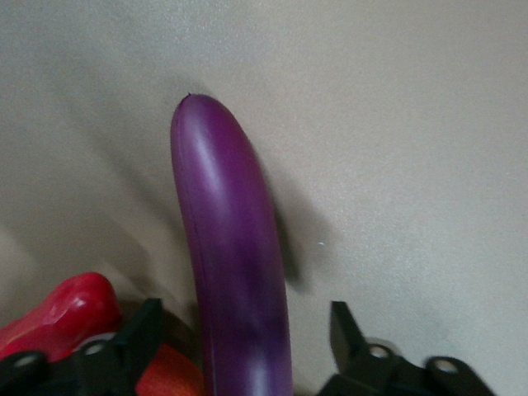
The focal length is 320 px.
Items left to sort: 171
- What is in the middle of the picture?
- A purple eggplant.
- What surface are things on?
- They are on a plain, pale grey-beige surface.
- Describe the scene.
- A glossy purple eggplant lies on a plain, pale surface. To its left are a shiny red item that looks like a pepper and part of something orange. Two black gripper fingers reach in from the bottom edge.
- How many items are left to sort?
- 171 items.
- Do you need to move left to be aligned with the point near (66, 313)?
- yes
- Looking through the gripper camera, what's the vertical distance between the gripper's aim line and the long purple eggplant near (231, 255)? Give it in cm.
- 4.6 cm up
